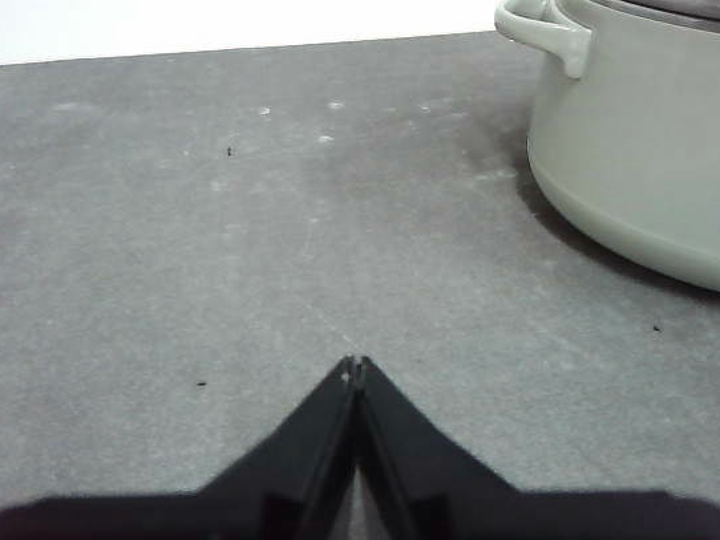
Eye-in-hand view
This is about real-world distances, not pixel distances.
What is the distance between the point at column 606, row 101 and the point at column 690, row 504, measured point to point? 0.28 m
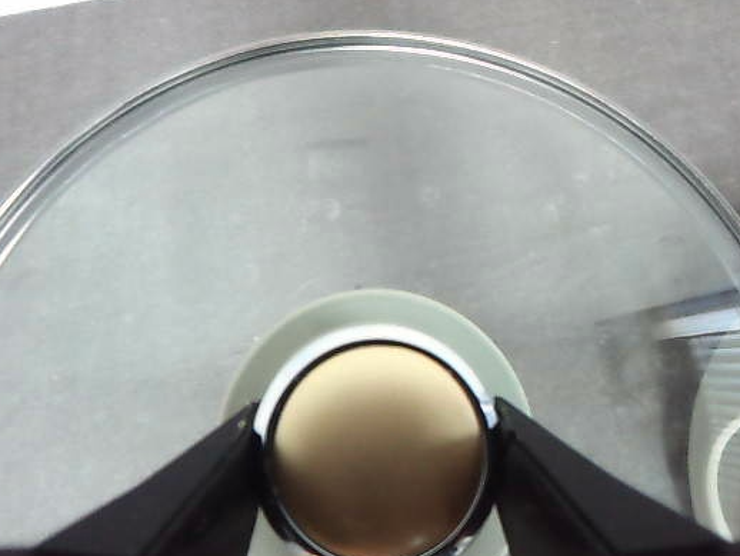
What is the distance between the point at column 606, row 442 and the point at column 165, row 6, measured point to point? 0.45 m
